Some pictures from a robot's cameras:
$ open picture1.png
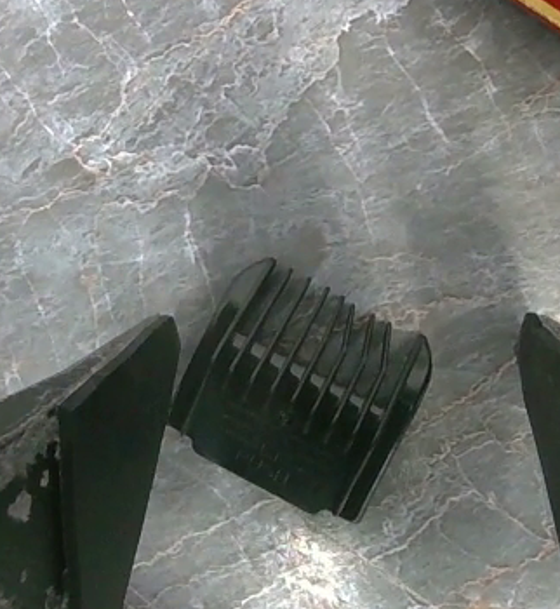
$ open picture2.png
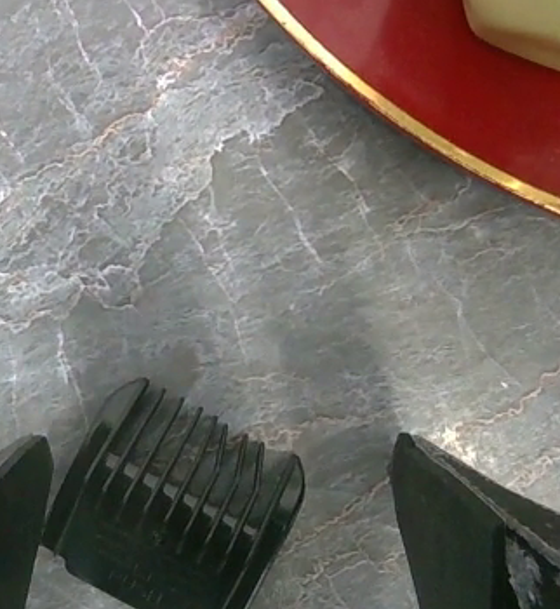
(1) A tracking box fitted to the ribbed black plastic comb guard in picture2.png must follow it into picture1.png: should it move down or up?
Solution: up
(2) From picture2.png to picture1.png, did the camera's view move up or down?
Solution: down
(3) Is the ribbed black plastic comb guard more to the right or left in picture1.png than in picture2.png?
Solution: right
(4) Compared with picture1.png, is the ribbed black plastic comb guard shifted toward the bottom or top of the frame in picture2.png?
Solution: bottom
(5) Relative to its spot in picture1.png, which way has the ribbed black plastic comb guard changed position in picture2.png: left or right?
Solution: left
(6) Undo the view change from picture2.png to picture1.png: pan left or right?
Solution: right
